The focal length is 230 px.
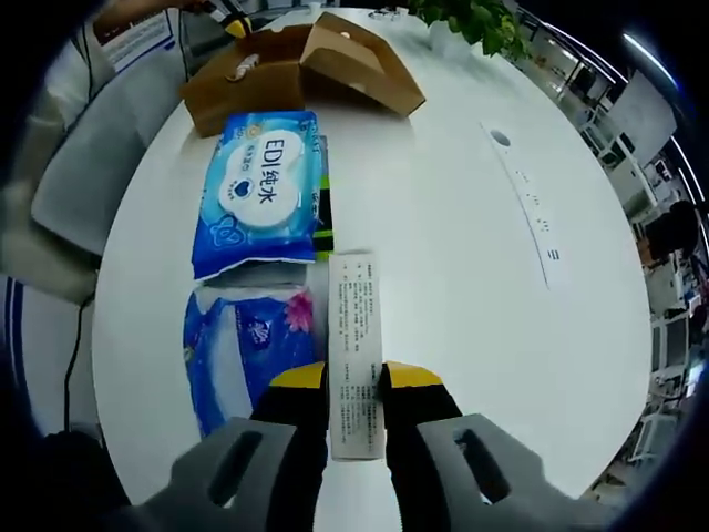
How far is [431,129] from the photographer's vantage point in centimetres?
27.8

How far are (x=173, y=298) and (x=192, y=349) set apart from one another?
0.292ft

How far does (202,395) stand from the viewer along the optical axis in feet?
0.319

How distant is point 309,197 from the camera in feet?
0.572

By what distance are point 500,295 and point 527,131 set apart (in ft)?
1.322

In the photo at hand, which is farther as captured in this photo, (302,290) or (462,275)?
(462,275)

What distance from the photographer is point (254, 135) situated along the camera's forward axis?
0.196 metres

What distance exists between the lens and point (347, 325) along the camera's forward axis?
0.400 feet

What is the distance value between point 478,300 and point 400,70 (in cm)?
36.4

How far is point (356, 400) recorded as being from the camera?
104mm

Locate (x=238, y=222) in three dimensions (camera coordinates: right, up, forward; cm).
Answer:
(-9.2, 3.1, 16.5)

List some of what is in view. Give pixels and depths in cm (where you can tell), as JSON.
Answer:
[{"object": "blue flowered soft pack", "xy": [244, 345], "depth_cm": 11.5}, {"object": "box", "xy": [289, 72], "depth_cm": 18.7}, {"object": "person", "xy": [124, 13]}, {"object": "table", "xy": [465, 310], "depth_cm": 19.0}, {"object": "slim white printed carton", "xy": [357, 356], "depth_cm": 11.4}]

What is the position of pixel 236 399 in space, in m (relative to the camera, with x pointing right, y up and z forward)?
(-0.065, -0.076, 0.099)

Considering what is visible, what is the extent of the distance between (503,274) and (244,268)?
250mm

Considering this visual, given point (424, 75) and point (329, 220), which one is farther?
point (424, 75)

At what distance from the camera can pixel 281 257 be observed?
6.04 inches

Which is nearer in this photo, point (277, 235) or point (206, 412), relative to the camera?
point (206, 412)

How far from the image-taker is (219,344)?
113 mm
